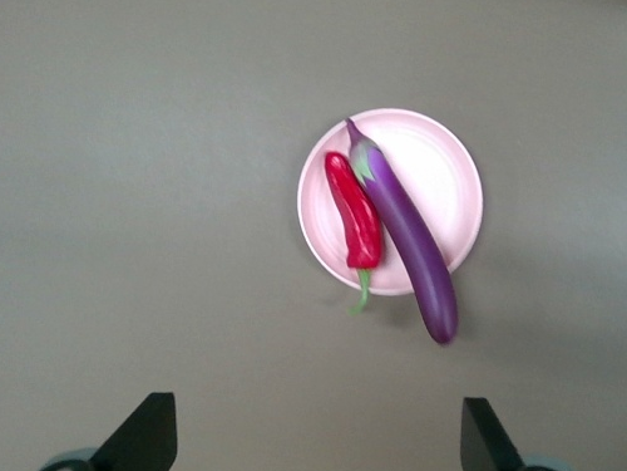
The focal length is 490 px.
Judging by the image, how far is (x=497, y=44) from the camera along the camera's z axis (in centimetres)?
52.7

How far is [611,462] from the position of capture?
1.743ft

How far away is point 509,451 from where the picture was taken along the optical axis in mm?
114

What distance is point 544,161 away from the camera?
52.5 cm

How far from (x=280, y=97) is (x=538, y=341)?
40.7 cm

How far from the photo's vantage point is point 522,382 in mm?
541

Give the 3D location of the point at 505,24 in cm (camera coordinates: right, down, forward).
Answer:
(21.4, -23.4, 52.4)

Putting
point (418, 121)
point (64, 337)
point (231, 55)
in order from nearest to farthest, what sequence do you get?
point (418, 121), point (231, 55), point (64, 337)

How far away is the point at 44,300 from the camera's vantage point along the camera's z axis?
0.618m

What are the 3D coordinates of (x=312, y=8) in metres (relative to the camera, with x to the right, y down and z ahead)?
(0.000, -0.257, 0.554)

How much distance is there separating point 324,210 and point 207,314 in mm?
189

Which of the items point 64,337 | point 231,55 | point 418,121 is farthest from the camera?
point 64,337

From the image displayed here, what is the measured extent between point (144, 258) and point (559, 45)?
1.755 ft

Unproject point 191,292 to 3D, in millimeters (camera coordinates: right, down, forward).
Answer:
(-145, 67, 591)

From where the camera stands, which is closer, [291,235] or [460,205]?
[460,205]

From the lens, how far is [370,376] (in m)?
0.566

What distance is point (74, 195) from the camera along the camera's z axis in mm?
605

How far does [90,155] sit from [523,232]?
0.515 metres

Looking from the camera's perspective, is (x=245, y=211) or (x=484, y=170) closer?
(x=484, y=170)

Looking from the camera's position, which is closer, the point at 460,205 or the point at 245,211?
the point at 460,205

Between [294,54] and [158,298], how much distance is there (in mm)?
328

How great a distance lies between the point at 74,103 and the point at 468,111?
1.513 ft

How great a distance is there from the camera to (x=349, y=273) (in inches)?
21.47
